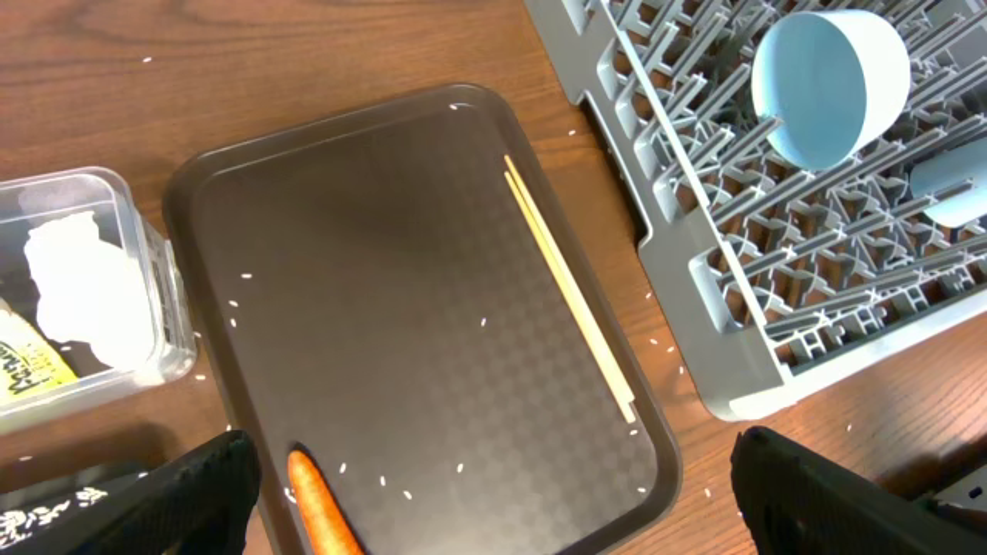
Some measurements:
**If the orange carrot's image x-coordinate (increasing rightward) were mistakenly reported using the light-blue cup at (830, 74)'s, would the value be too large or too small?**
too large

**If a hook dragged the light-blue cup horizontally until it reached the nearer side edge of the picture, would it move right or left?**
right

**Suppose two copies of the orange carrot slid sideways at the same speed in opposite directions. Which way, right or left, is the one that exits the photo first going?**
left

